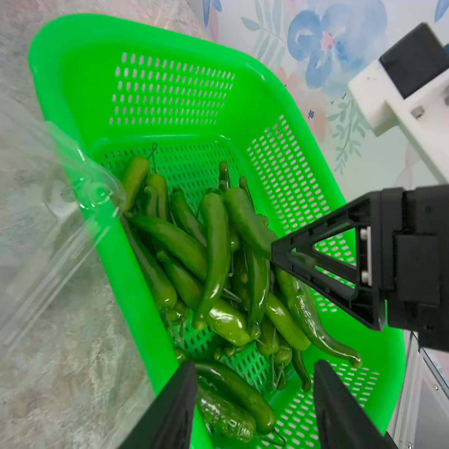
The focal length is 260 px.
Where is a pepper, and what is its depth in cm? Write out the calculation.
Location: (224, 378)
Edges: (205, 360), (274, 427)
Span in the image = sqrt((274 - 205)**2 + (427 - 360)**2) = 96 px
Physical span ~ 7.8 cm
Depth = focal length * physical span / span in the image = 260 * 7.8 / 96 = 21.1 cm
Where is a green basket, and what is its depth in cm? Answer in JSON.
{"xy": [135, 85], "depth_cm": 23.5}
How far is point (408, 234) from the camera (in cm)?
12.1
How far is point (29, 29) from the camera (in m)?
0.255
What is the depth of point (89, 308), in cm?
20.5
